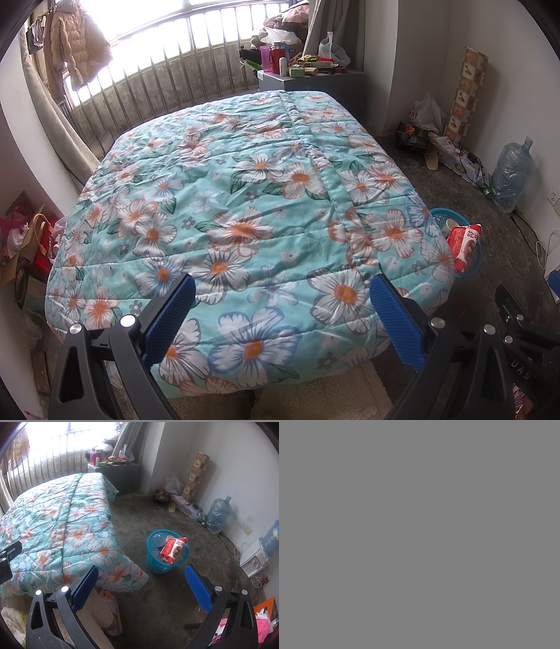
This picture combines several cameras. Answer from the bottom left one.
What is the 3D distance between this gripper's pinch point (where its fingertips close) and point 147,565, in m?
0.617

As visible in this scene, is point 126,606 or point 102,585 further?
point 126,606

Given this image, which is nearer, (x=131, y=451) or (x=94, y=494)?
(x=94, y=494)

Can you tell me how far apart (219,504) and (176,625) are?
120.2cm

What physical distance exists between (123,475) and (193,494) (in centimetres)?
93.0

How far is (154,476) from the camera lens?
1.183 metres

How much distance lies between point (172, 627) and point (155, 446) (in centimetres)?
165.2

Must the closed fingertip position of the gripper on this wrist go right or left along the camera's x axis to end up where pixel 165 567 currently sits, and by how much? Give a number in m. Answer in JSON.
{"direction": "right", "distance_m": 0.120}

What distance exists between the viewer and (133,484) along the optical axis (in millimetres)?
1262

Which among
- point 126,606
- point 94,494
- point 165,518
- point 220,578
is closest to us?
point 94,494

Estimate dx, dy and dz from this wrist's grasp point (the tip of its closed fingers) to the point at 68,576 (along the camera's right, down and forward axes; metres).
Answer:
(-0.136, 0.035, 0.022)

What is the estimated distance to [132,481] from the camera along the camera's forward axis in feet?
3.965

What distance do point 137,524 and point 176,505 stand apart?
23.38 inches

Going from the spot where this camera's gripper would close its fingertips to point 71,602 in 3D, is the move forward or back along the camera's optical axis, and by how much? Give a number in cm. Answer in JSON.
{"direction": "back", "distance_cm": 7.8}

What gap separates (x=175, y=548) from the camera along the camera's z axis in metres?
0.531

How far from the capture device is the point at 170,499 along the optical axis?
1232mm

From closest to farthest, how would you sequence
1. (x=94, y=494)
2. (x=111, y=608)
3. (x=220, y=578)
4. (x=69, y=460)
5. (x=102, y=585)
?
(x=102, y=585)
(x=94, y=494)
(x=111, y=608)
(x=220, y=578)
(x=69, y=460)

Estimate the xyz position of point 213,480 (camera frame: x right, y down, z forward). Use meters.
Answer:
(0.929, -0.732, 1.034)

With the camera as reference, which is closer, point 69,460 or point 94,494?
point 94,494

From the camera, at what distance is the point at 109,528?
0.245 meters

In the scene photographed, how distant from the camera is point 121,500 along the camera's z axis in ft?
3.902

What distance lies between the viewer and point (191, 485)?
114.9cm

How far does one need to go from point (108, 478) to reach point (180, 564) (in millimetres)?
1049

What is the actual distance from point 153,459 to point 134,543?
1.011 meters

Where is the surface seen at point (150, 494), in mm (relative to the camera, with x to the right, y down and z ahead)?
(116, -577, 1375)

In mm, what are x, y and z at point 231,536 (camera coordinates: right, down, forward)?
(1201, 0, 1087)

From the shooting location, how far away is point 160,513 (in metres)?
1.151
